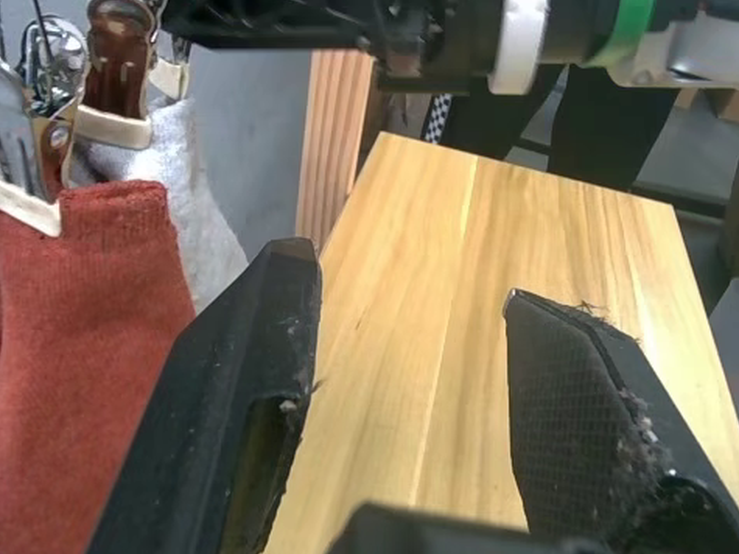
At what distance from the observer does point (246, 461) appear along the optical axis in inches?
2.52

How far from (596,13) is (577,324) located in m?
0.105

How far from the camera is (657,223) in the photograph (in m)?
0.472

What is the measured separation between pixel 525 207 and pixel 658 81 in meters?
0.305

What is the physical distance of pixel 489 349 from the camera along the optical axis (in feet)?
1.194

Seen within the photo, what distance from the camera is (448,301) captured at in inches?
15.63

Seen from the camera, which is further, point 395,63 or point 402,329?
point 402,329

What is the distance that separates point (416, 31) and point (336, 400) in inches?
9.55

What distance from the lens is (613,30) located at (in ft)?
0.506

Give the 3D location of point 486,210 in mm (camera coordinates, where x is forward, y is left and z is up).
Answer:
(469, -89, 51)

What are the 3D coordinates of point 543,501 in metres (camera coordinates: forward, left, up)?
(0.080, -0.023, -0.029)

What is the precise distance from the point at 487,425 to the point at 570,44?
0.220 meters

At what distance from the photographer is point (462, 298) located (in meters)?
0.398

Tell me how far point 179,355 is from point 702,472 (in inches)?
2.26

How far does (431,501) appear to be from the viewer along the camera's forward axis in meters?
0.303

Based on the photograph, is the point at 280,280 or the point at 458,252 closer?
the point at 280,280

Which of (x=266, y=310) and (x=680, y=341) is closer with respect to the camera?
(x=266, y=310)

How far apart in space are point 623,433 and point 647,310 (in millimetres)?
367

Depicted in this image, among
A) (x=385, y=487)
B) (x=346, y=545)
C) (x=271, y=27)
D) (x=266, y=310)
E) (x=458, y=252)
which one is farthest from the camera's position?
(x=458, y=252)

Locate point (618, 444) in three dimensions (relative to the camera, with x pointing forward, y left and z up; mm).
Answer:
(67, -27, -18)

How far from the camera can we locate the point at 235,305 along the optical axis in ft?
0.247

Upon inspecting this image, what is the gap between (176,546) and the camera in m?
0.054

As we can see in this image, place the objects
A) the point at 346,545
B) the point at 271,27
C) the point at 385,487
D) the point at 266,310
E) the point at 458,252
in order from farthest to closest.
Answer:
1. the point at 458,252
2. the point at 385,487
3. the point at 271,27
4. the point at 266,310
5. the point at 346,545
